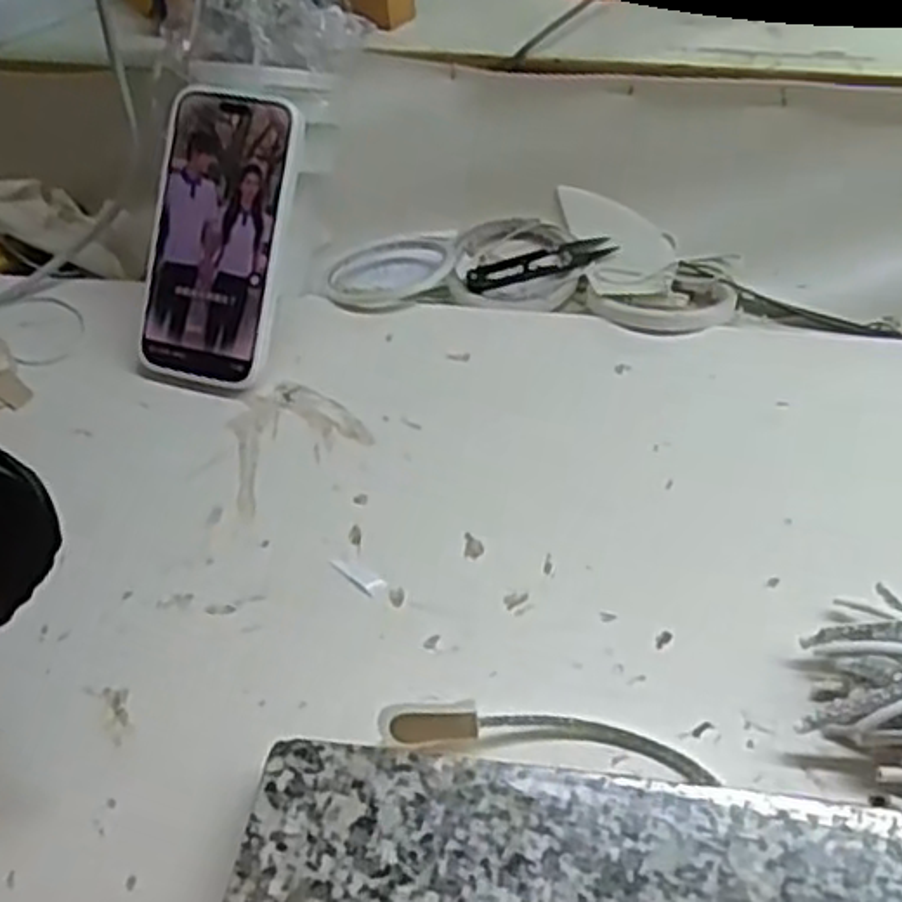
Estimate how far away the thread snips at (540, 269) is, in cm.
70.3
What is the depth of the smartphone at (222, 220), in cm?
62.4
